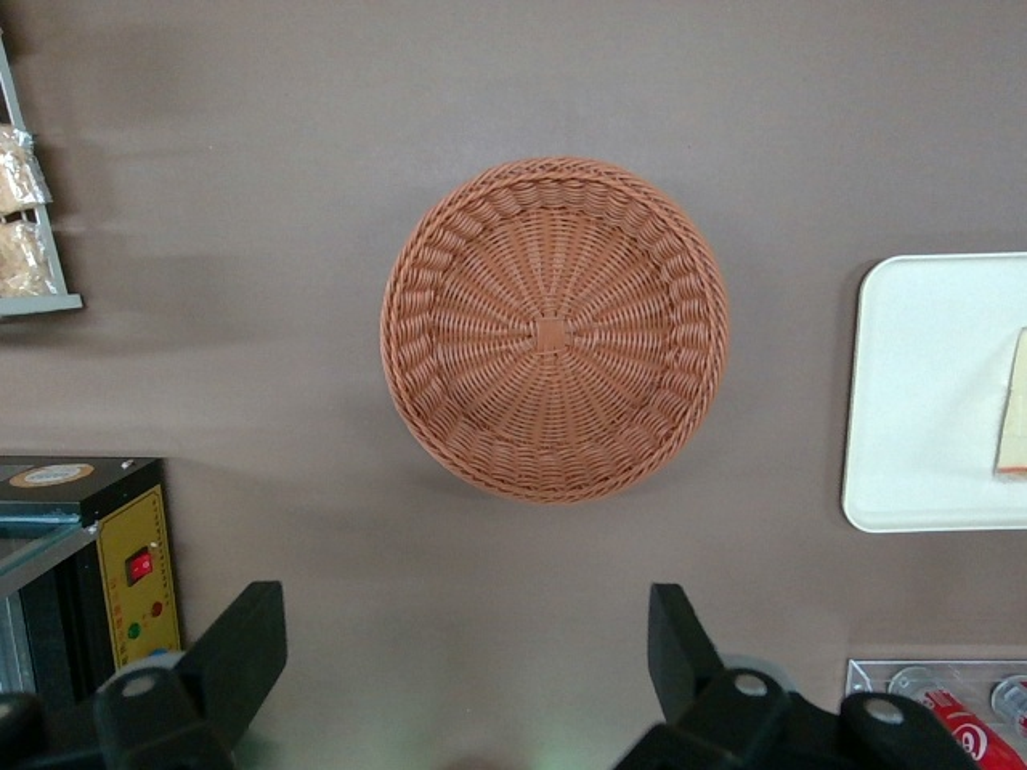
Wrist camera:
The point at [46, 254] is 0.026 metres above the work surface.
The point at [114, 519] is 0.086 metres above the work surface.
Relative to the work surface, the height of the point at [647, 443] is 0.038 metres.
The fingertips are 0.431 metres off the work surface.
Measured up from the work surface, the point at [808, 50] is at 0.000 metres.
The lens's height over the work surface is 0.580 metres.
